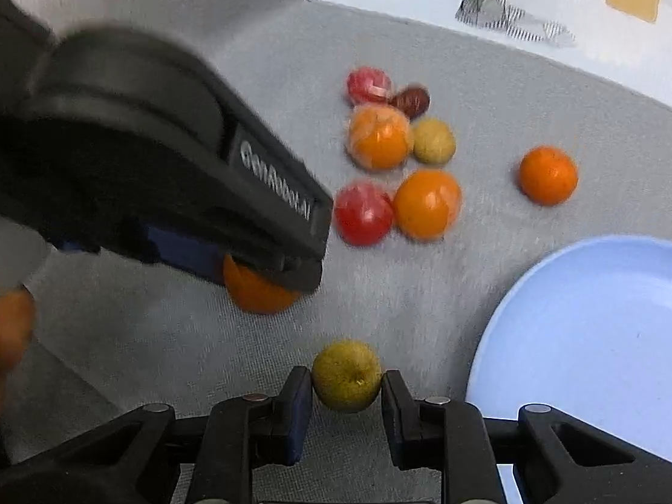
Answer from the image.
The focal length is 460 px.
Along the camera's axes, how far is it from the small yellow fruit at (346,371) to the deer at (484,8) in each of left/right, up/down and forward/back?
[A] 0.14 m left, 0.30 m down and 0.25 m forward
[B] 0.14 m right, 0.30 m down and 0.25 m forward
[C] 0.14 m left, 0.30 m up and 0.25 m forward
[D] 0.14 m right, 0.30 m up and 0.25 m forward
[D]
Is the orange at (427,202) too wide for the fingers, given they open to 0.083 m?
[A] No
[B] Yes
[A]
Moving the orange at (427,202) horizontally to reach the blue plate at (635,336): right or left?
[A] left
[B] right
[B]
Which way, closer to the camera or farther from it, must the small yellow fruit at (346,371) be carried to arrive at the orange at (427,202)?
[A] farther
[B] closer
[A]
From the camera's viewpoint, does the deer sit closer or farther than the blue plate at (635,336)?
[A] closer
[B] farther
[B]
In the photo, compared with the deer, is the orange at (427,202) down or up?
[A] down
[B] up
[A]
